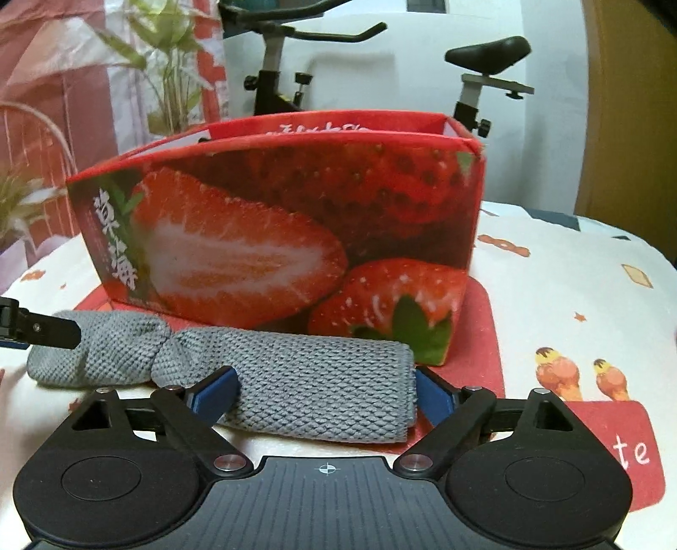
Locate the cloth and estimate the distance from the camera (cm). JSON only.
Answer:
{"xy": [296, 381], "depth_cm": 14.1}

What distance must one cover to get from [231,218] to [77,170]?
500mm

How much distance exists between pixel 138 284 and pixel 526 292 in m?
0.316

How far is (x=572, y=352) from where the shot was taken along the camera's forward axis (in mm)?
165

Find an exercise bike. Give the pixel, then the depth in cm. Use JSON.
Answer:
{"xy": [300, 77], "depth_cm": 74.0}

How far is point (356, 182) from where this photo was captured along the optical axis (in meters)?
0.126

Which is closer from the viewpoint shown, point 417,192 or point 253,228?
point 417,192

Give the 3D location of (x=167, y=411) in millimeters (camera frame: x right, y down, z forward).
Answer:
(-46, 34, 79)

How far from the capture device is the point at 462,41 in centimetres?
71.9

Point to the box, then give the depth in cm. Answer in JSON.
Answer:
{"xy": [296, 224], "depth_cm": 14.6}

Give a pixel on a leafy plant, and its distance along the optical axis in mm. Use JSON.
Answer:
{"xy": [169, 51], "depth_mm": 492}

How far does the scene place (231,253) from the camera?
16.9 cm

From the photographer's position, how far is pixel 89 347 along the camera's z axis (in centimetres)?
16.0

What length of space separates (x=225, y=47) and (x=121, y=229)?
1.221 metres

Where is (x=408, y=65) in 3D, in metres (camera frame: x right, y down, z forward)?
(0.282, -0.776, 0.836)

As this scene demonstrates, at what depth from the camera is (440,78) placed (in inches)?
32.53

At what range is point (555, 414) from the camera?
0.240 feet

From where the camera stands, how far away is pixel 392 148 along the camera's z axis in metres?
0.112

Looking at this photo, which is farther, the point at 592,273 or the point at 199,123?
the point at 199,123

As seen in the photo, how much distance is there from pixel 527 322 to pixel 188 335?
0.754 ft

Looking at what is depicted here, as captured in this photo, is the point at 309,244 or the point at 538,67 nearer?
the point at 309,244
